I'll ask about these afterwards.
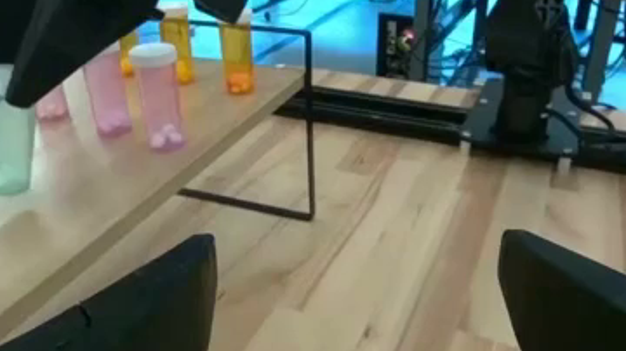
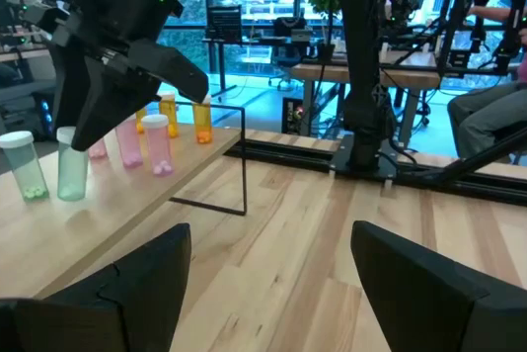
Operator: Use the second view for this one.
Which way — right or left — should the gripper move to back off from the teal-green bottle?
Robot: Right.
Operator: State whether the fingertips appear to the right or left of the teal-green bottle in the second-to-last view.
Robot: Right.
